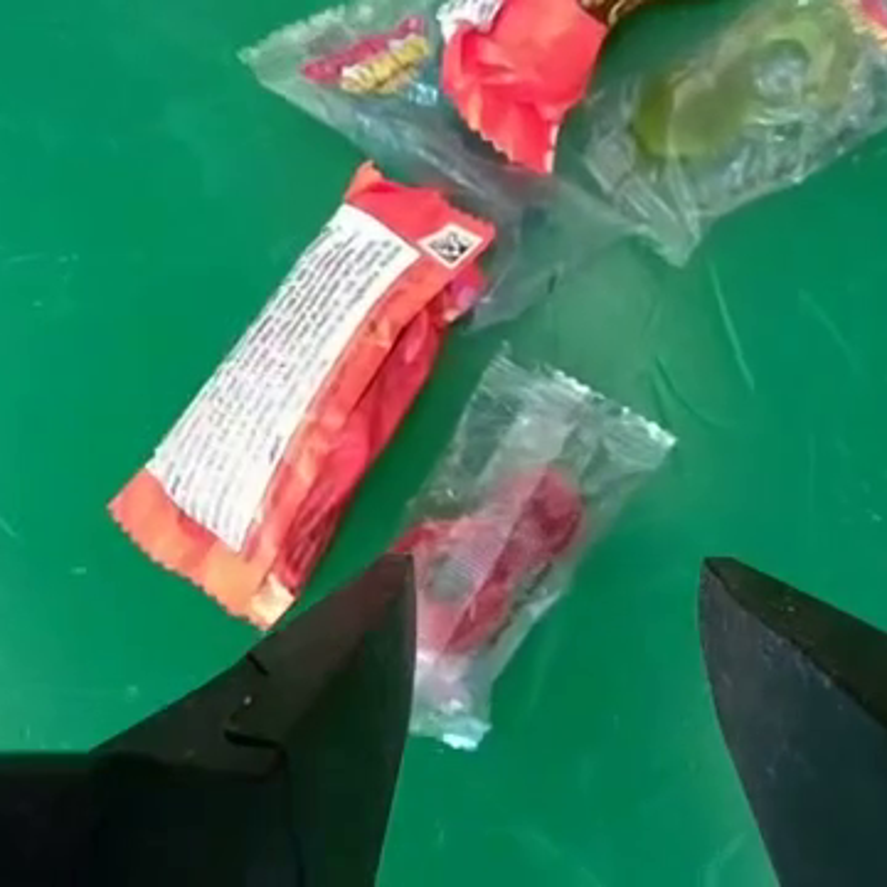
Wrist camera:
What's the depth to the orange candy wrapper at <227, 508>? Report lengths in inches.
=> The camera is 5.9 inches from the orange candy wrapper at <227, 508>.
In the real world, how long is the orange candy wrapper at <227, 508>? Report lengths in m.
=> Around 0.088 meters long.
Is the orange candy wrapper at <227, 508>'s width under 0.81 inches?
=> No
